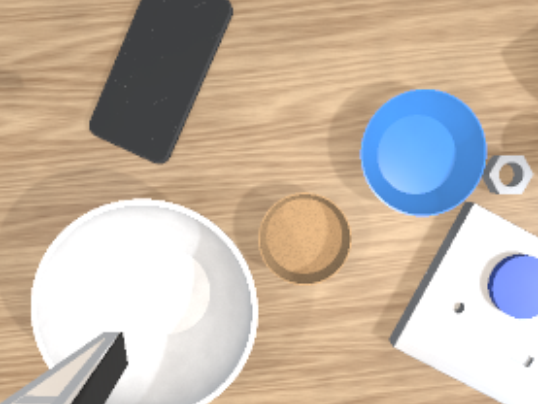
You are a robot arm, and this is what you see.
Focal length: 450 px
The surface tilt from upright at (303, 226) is 90°.
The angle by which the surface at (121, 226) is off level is 54°.
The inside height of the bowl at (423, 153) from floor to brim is 21 millimetres.
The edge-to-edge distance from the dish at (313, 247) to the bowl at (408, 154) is 29 millimetres.
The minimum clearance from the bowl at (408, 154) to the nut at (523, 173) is 13 millimetres.
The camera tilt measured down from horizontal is 86°.
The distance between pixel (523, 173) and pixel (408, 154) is 95 millimetres.
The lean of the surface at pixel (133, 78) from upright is 90°.
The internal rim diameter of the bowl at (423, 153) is 98 millimetres.
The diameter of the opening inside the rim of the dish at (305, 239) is 73 millimetres.
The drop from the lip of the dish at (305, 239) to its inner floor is 19 millimetres.
